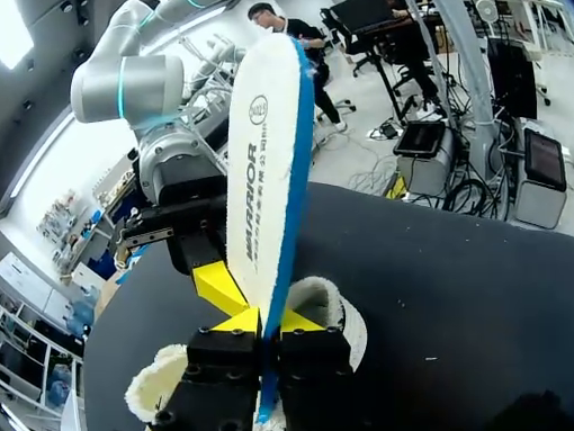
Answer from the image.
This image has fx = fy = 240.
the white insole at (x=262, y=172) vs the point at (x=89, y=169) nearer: white insole at (x=262, y=172)
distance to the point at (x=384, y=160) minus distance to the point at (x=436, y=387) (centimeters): 138.8
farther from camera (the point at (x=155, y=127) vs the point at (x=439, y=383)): point at (x=155, y=127)
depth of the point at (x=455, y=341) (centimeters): 11.8
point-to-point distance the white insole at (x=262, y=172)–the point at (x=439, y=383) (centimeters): 17.2
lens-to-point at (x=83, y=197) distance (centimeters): 309.1
